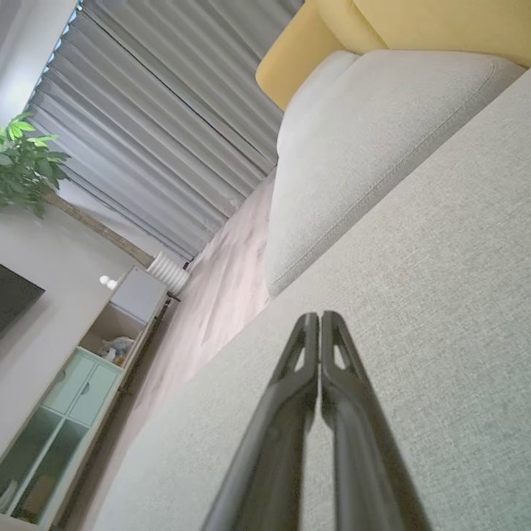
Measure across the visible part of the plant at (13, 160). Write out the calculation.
Physical size ≈ 76.9 cm
Edge pixels: (11, 210), (15, 116)
Size in pixels = √((15 − 11)² + (210 − 116)²) = 94 px
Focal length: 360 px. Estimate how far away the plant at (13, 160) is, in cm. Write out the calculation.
Distance = focal length × physical size ÷ size in pixels = 360 × 76.9 ÷ 94 = 294.5 cm
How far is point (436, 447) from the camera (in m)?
0.190
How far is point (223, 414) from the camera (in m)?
0.390
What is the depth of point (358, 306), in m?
0.309
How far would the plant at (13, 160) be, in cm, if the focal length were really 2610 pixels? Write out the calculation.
Distance = focal length × physical size ÷ size in pixels = 2610 × 76.9 ÷ 94 = 2135.2 cm
